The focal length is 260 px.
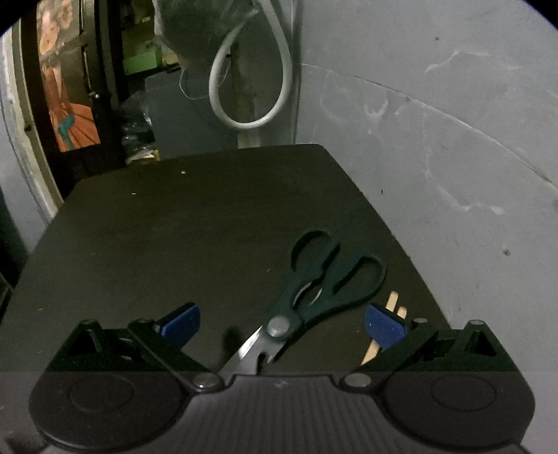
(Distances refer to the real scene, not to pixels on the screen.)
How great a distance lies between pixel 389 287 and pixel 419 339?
5.58 inches

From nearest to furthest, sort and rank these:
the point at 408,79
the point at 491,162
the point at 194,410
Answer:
1. the point at 194,410
2. the point at 491,162
3. the point at 408,79

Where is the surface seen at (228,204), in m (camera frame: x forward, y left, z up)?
(0.298, 0.064, 0.044)

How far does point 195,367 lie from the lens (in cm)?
6.2

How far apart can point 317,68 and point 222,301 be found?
17.07 inches

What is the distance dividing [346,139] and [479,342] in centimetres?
34.4

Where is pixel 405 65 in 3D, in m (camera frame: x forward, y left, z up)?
(0.185, -0.117, 0.169)

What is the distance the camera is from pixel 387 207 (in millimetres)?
279

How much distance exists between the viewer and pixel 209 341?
173mm

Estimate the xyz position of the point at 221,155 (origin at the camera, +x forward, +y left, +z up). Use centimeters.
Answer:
(40.2, 10.1, 14.1)

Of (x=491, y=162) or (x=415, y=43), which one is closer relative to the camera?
(x=491, y=162)

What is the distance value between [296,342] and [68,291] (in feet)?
0.774

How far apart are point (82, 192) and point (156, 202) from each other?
190mm

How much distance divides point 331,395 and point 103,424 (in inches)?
1.95

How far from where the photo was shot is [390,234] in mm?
258

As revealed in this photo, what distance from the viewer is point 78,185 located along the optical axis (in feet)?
1.221

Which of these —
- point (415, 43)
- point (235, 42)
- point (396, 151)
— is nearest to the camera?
point (415, 43)

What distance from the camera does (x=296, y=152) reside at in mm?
406

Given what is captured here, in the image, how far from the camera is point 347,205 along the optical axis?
0.296m

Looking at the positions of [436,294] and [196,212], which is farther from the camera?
[196,212]

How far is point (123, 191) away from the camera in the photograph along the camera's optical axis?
335 millimetres

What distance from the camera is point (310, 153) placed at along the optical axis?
403 millimetres

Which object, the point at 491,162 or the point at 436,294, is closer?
the point at 491,162
